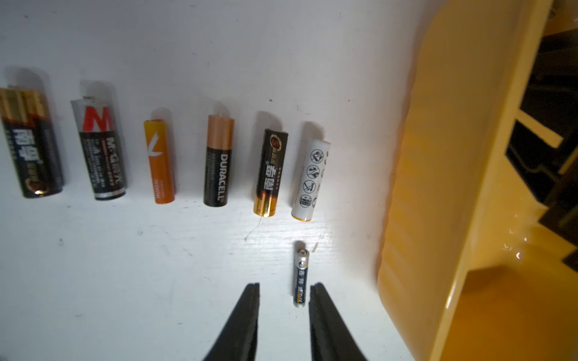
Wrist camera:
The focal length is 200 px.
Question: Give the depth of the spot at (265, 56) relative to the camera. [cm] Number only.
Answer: 11.1

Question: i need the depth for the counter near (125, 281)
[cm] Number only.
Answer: 13.2

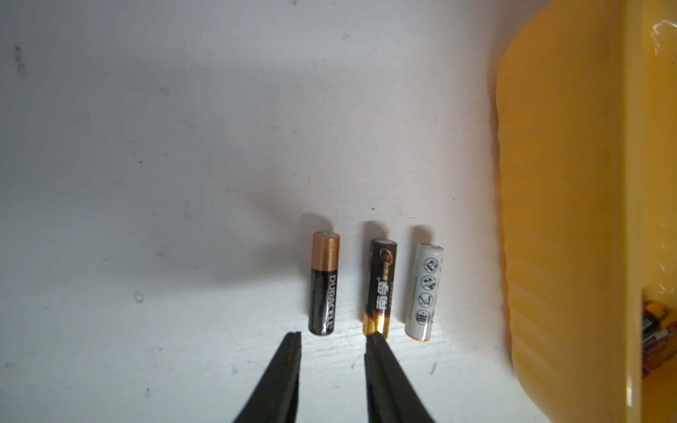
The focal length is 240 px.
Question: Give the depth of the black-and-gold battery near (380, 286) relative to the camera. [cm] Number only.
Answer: 12.3

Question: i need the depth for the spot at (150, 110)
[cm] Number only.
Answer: 11.1

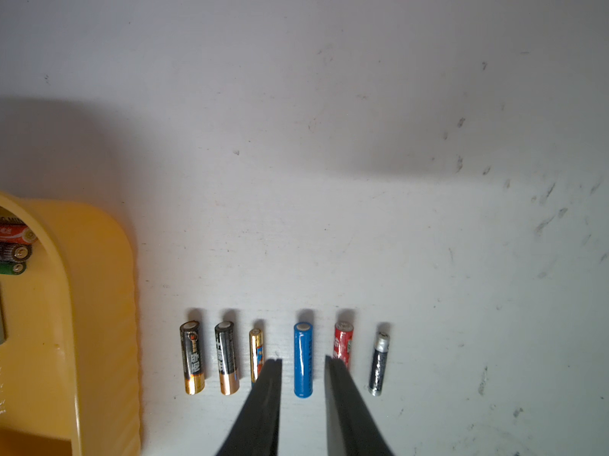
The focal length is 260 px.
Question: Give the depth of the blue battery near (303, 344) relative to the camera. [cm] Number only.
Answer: 17.9

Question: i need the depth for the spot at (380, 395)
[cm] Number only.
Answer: 19.3

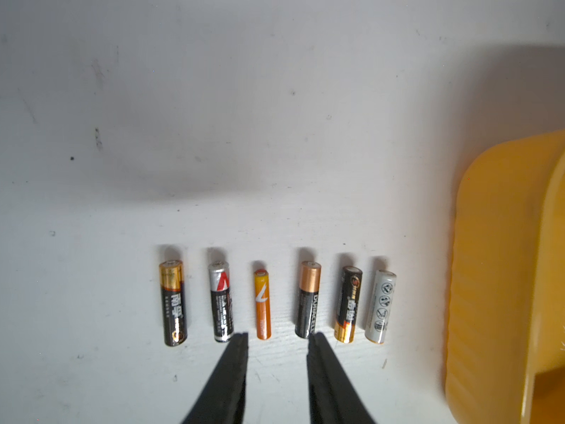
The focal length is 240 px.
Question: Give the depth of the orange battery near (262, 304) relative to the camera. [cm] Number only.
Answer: 16.1

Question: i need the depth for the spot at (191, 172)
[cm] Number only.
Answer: 15.1

